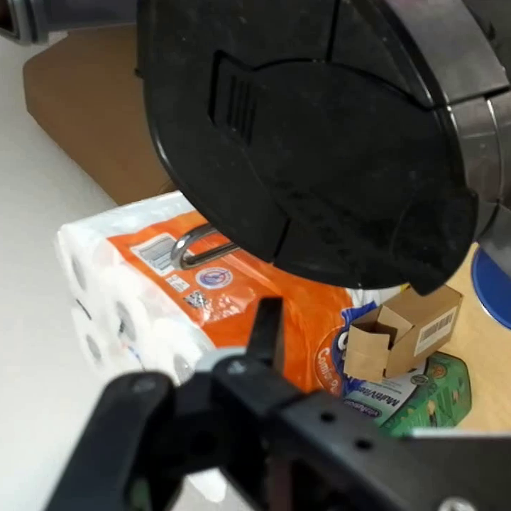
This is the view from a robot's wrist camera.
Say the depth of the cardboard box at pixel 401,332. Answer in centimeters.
About 53.2 centimeters from the camera.
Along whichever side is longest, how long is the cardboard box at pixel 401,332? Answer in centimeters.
Around 15.0 centimeters, longest side.
